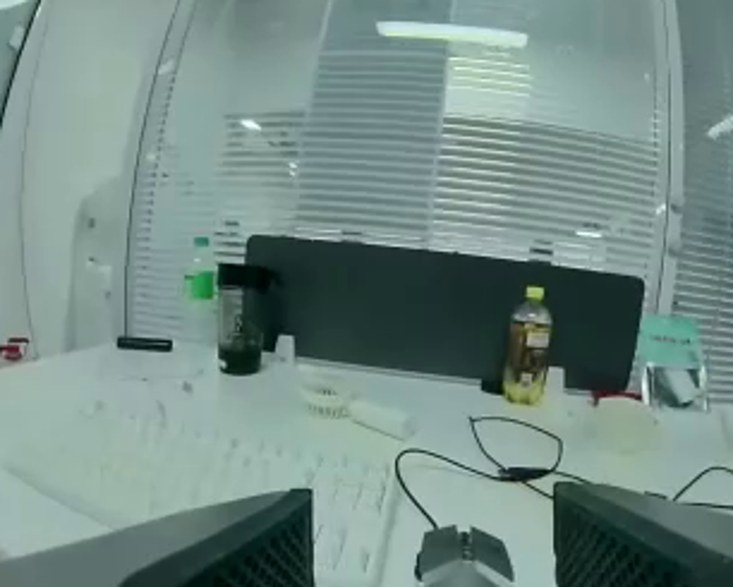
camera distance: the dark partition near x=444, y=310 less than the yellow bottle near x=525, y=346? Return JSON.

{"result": false}

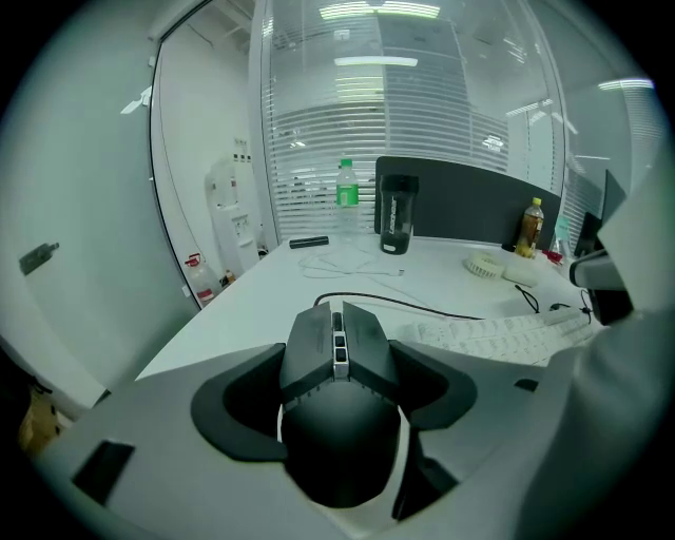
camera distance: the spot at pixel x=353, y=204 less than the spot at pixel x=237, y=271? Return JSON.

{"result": true}

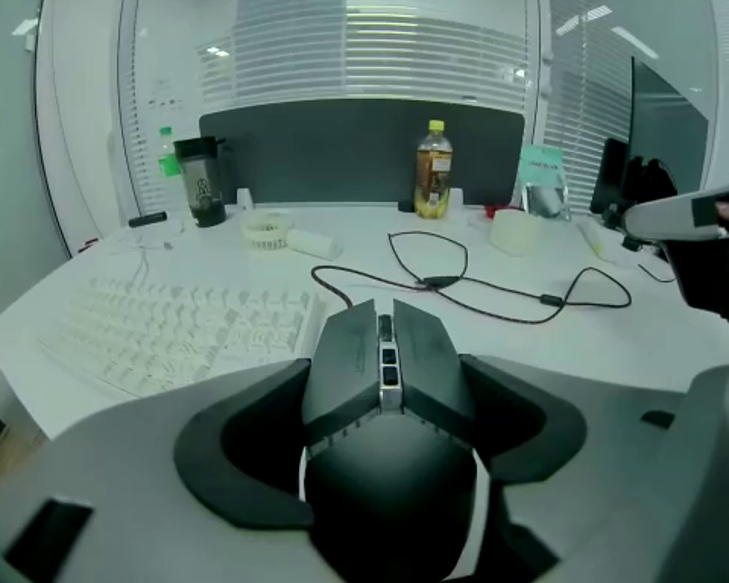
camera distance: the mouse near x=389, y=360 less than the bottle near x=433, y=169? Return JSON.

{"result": true}

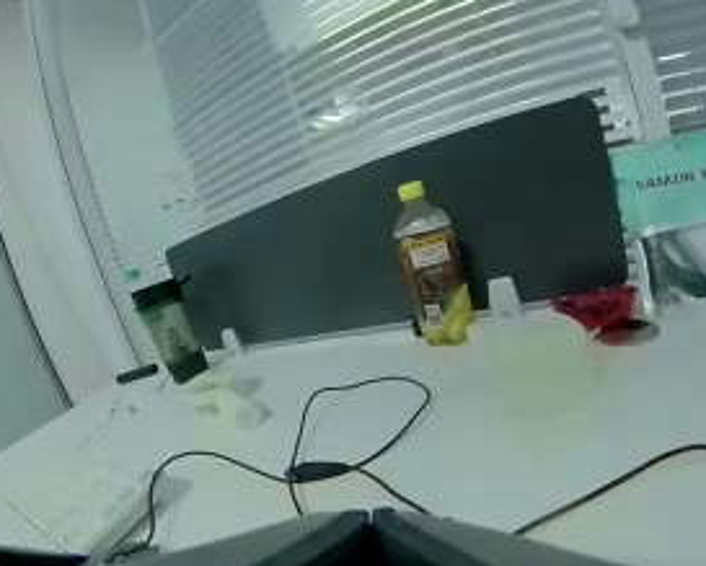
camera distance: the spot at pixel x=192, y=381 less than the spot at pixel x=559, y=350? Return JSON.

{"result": false}

